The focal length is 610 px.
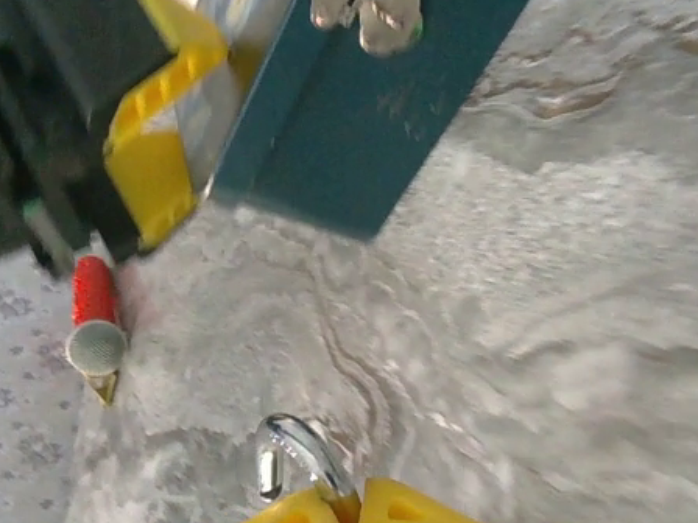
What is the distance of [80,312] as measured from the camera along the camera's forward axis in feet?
1.96

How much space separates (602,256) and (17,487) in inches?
28.26

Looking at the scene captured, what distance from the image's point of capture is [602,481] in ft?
0.47

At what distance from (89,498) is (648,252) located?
564 millimetres

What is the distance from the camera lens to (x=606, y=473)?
0.465 feet

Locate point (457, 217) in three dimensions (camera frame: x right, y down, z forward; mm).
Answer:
(37, -15, 212)

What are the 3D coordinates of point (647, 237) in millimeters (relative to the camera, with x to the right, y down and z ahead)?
(73, -6, 149)

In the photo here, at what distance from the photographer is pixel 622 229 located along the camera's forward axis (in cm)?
15.6

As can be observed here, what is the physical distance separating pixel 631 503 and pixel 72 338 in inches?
20.09

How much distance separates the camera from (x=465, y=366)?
7.48 inches

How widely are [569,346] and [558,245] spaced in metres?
0.03

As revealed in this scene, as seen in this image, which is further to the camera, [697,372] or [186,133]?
[186,133]

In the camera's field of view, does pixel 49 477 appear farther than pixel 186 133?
Yes

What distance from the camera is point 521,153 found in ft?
0.64

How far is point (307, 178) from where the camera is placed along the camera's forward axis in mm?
211

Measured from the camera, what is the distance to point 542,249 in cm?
17.6

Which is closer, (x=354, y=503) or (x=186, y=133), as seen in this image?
(x=354, y=503)

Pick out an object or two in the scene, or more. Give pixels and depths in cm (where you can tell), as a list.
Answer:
- small silver latch (368, 3): 17.6 cm
- thin silver shackle (298, 455)
